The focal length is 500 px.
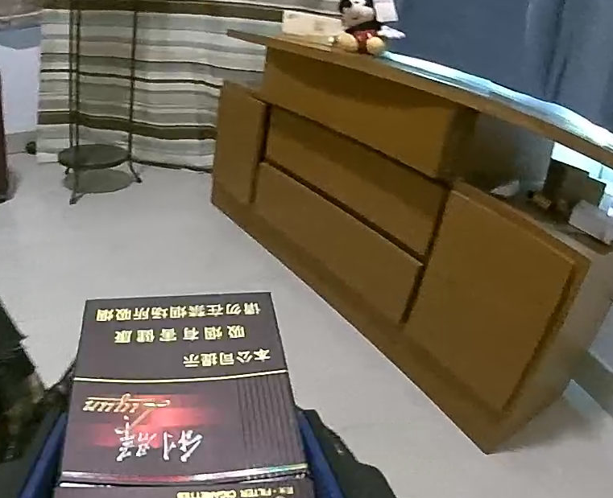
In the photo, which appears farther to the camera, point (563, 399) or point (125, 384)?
point (563, 399)

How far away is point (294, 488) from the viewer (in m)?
0.091

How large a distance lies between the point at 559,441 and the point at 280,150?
110.2cm

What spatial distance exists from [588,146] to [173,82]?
163.5cm

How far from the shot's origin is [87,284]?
1262 millimetres

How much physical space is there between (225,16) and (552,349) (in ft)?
5.362

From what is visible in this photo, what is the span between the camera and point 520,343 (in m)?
0.897

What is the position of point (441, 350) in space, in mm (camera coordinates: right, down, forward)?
(307, 215, 1069)

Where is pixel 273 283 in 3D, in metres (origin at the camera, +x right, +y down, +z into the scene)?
(-0.096, 0.100, 1.444)

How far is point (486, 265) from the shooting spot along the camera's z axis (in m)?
0.943

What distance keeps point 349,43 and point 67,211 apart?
112.2cm

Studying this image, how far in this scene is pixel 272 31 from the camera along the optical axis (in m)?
1.822

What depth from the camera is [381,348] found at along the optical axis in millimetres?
1244

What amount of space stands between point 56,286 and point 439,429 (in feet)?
3.449

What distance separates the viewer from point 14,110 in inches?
77.31

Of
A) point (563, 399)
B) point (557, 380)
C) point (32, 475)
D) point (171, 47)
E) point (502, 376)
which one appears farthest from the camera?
point (171, 47)

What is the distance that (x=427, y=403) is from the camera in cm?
110.9

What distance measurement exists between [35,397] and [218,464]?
0.390m

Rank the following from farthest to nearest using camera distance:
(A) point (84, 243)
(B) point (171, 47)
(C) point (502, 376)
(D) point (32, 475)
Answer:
(B) point (171, 47) → (A) point (84, 243) → (C) point (502, 376) → (D) point (32, 475)

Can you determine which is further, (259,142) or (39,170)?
(39,170)

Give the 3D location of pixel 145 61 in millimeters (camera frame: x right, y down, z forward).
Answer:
(-616, -781, 1853)

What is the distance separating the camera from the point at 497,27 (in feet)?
4.277

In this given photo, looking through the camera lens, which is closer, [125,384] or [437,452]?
[125,384]
